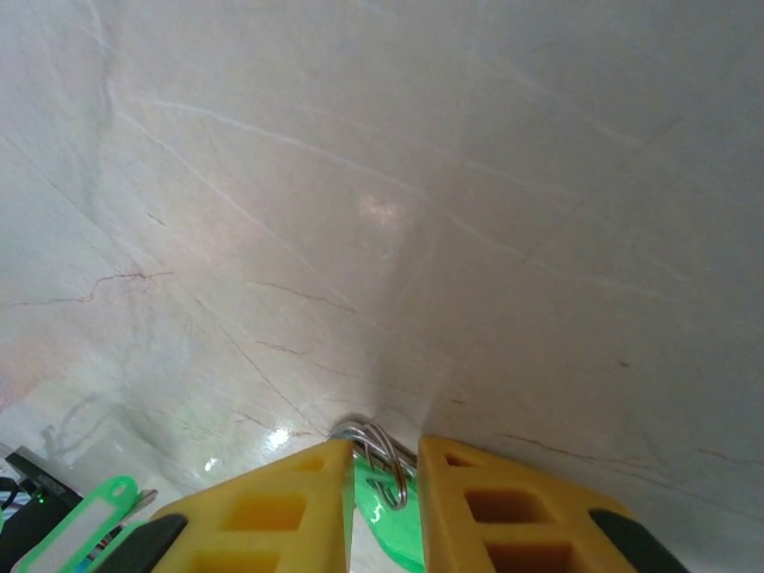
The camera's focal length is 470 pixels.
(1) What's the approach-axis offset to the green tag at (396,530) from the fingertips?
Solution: 0.7 cm
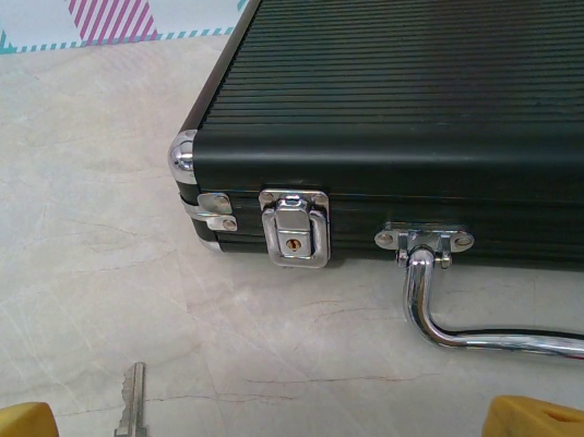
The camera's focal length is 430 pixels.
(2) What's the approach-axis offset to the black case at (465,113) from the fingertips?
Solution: 9.2 cm
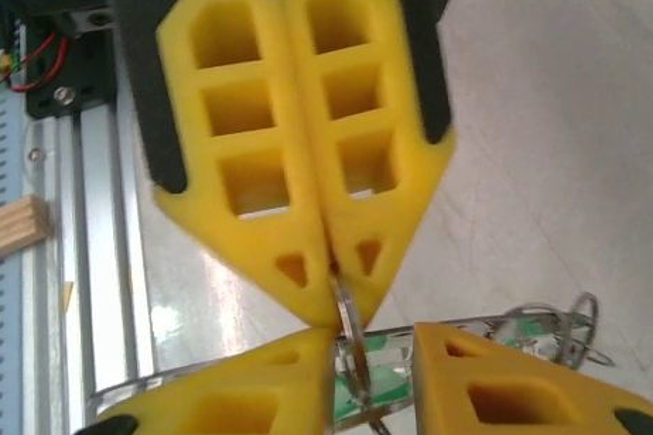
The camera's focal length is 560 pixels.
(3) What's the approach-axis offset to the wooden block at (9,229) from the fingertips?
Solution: 24.2 cm
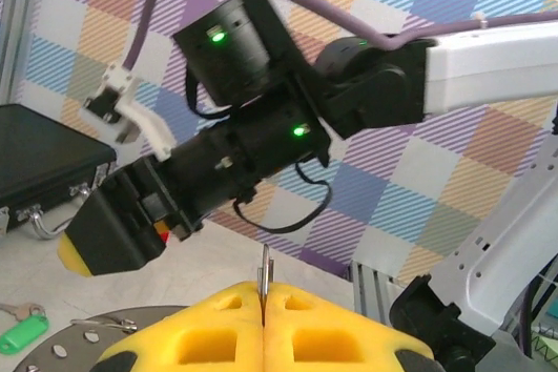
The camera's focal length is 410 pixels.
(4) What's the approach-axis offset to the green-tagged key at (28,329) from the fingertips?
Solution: 19.6 cm
